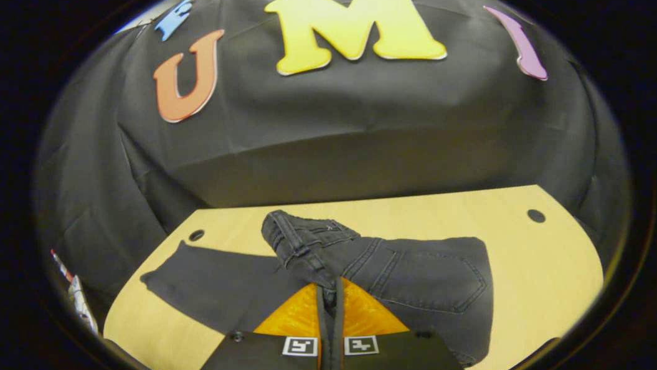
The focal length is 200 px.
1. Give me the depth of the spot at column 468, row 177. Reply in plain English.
The camera depth at the spot at column 468, row 177 is 48 cm.
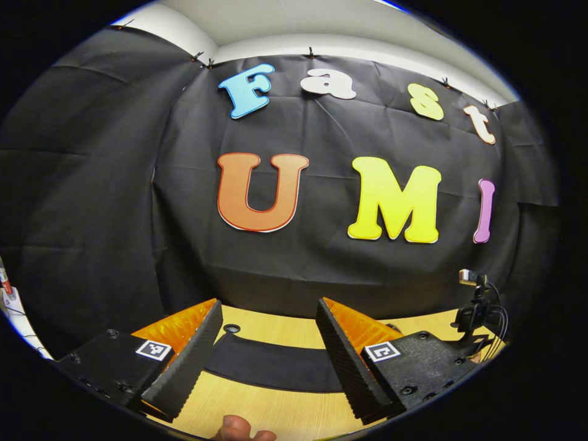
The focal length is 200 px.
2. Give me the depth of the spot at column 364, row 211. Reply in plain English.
The camera depth at the spot at column 364, row 211 is 58 cm.
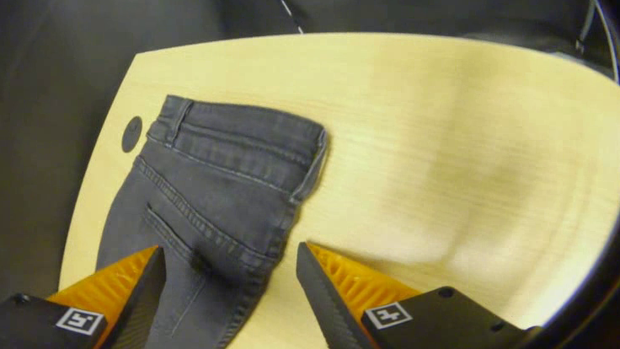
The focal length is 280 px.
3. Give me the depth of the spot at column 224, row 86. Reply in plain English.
The camera depth at the spot at column 224, row 86 is 24 cm.
